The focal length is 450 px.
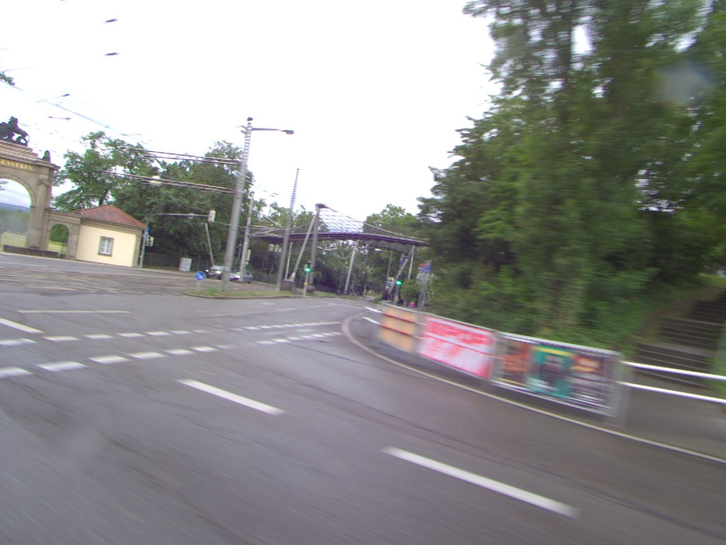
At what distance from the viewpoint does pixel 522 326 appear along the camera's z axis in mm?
15899

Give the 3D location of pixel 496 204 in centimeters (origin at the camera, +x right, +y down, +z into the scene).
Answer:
(605, -297, 2084)

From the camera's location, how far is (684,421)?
26.0 ft

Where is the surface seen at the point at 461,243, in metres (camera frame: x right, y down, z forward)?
(4.73, -1.35, 22.04)

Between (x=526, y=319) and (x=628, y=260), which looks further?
(x=628, y=260)

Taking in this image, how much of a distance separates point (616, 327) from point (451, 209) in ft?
26.9

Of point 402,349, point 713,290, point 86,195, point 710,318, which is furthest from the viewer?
point 86,195

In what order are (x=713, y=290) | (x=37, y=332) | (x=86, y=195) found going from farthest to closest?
(x=86, y=195) > (x=713, y=290) > (x=37, y=332)

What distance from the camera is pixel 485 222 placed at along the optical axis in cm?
1875

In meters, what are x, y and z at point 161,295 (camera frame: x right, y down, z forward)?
(-8.41, 0.94, 18.22)

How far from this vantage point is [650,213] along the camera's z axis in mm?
19770

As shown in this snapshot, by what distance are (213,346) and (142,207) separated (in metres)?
46.8

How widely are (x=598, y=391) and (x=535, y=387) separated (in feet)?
3.18

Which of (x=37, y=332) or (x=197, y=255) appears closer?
(x=37, y=332)

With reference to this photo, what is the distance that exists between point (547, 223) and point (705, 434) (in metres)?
7.93

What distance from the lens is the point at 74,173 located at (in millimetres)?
56695

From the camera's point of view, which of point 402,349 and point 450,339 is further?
point 402,349

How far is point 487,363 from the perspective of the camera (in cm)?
843

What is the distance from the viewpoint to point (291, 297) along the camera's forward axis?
3275 centimetres

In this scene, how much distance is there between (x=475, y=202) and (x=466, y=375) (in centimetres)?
1189

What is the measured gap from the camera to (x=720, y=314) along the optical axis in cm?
1744

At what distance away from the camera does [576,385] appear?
7364 millimetres

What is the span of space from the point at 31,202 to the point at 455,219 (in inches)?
1440
